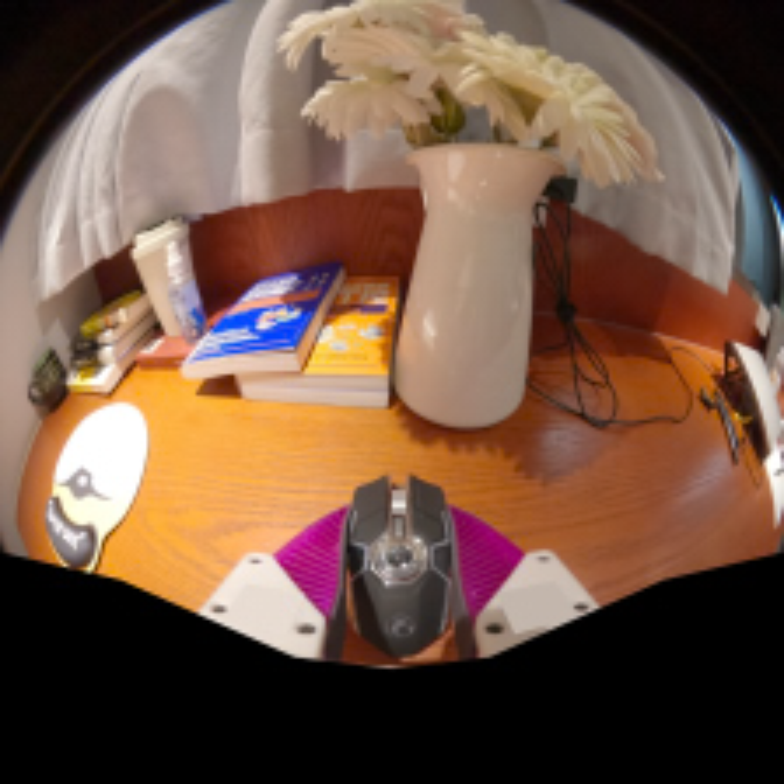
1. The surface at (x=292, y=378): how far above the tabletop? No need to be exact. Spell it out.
Three centimetres.
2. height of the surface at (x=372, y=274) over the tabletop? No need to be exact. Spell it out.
Five centimetres.
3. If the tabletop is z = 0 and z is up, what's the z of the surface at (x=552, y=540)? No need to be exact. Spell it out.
Zero centimetres.
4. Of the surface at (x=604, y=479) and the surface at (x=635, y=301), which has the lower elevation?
The surface at (x=604, y=479).
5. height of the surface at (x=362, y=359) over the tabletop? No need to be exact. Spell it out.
Four centimetres.
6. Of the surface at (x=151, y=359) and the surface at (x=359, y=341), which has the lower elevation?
The surface at (x=151, y=359).
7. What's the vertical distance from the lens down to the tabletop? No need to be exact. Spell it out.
Twenty centimetres.
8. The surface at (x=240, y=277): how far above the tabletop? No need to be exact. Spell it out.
Six centimetres.
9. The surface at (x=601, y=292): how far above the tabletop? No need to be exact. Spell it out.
Five centimetres.
